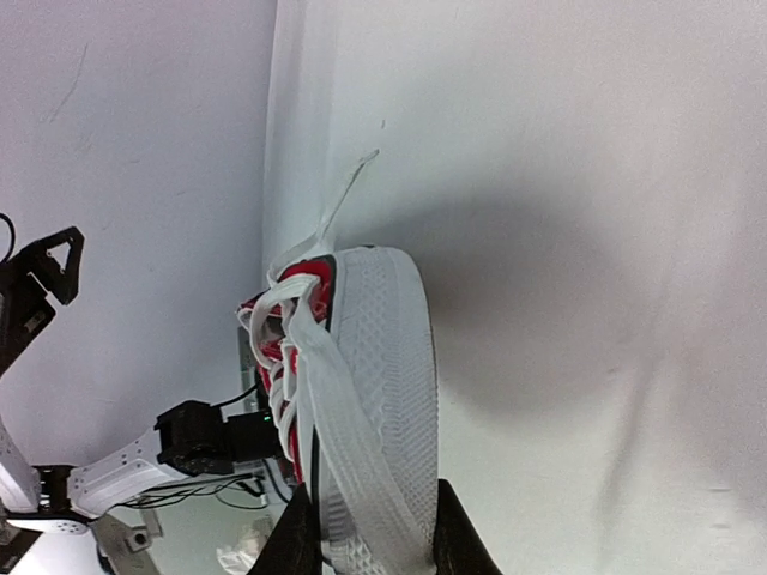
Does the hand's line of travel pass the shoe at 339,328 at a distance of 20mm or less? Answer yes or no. no
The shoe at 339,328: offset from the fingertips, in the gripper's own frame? 11mm left, 35mm up, 23mm forward
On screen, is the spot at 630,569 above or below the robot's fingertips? below
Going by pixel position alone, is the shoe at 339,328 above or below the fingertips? above
